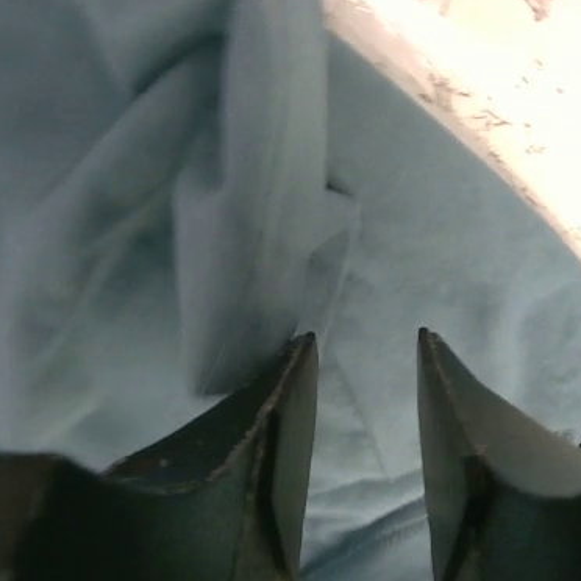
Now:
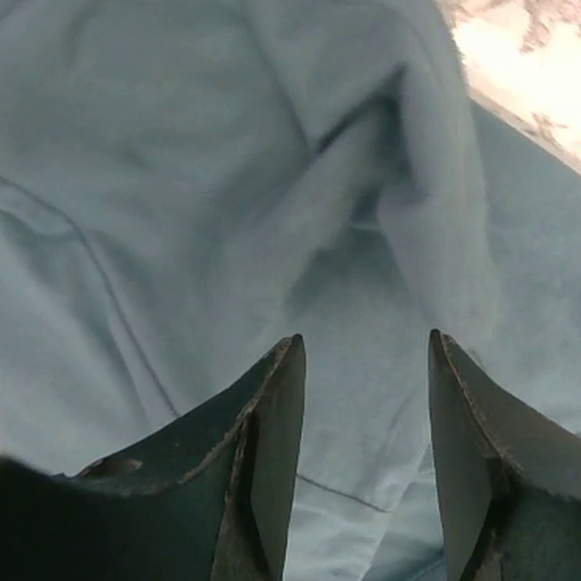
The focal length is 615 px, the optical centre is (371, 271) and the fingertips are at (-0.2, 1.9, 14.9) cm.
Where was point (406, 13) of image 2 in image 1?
out of view
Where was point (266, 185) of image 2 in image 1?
[57, 141]
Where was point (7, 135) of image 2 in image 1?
out of view
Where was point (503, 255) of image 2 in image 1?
[381, 255]
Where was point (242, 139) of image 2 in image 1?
[18, 71]
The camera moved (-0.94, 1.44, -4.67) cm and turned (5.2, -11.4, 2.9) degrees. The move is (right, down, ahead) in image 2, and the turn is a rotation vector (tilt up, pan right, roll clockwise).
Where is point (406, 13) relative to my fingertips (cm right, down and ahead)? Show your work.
Same point in image 1: out of view, so can't triangulate
Depth ≈ 17.5 cm
Right of the camera = (x - centre x) * depth / focal length = (406 - 371) * 17.5 / 615 = 1.0 cm
Down from the camera = (y - centre y) * depth / focal length = (13 - 271) * 17.5 / 615 = -7.3 cm
From the fingertips = (right, down, depth) - fingertips = (1.0, -7.3, 17.5) - (-0.2, 1.9, 14.9) = (1.2, -9.2, 2.6) cm
If I closed now, would that point be between the fingertips? no
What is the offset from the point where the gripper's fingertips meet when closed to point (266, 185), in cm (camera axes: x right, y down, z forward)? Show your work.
Same point in image 1: (57, 141)
Lens distortion: small
Without the rotation = (57, 141) rotated by (-5.2, 11.4, -2.9) degrees = (198, 218)
Parallax in x = 198 - 266 = -68 px
Pixels from centre = 198 - 371 = -173 px
Depth = (focal length * move right - pixels from centre * move ahead) / parallax = (615 * (-0.94) - (-173) * (-4.67)) / (-68) = (-578.1 - 807.91) / (-68) = -1386.01 / (-68) = 20.4 cm
Right of the camera = (x - centre x) * depth / focal length = (266 - 371) * 20.4 / 615 = -3.5 cm
Down from the camera = (y - centre y) * depth / focal length = (185 - 271) * 20.4 / 615 = -2.9 cm
From the fingertips = (right, down, depth) - fingertips = (-3.5, -2.9, 20.4) - (-0.2, 1.9, 14.9) = (-3.3, -4.8, 5.5) cm
If I closed now, would that point be between the fingertips? no
